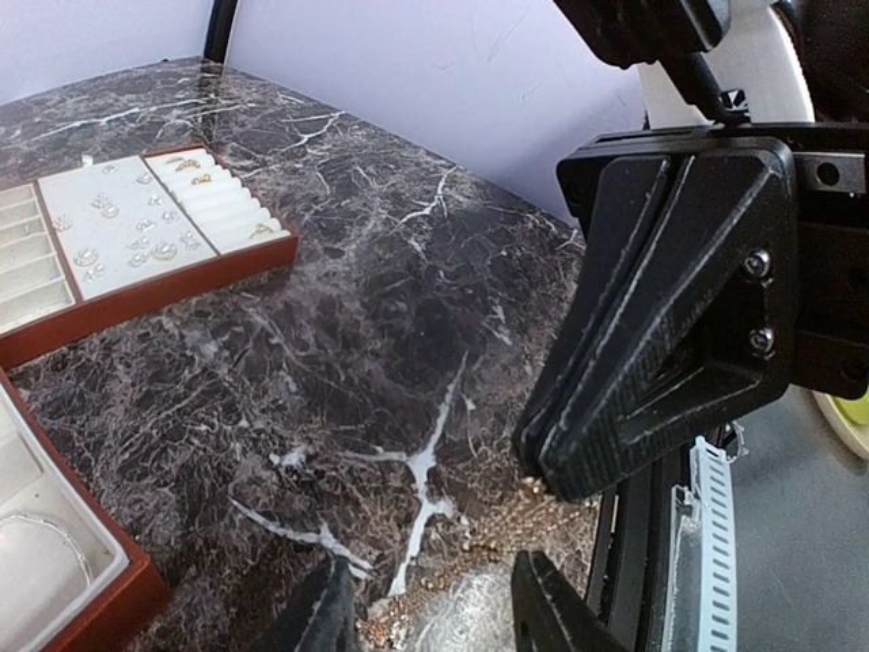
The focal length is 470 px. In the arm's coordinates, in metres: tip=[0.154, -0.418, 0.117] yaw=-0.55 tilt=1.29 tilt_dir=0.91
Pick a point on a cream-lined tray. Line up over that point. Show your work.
Cream-lined tray: pixel (61, 557)
Going straight down, the gripper lands at: (341, 645)
Gap right in the picture ≈ -0.120 m
Gap up in the picture ≈ 0.005 m
Picture right, in the arm's axes = (cos(yaw), sin(yaw)) = (cos(-0.55), sin(-0.55)) = (0.853, -0.523)
Picture up, in the arm's axes = (-sin(yaw), cos(yaw)) = (0.523, 0.853)
Move = gap right × picture right + gap up × picture up = -0.120 × (0.853, -0.523) + 0.005 × (0.523, 0.853) = (-0.100, 0.067) m
Goal = tip + move = (0.154, -0.418) + (-0.100, 0.067) = (0.054, -0.351) m
Distance to move = √((-0.100)² + 0.067²) = 0.120 m
Lined up before moving (within 0.02 m)? 0.120 ≥ 0.02, so no
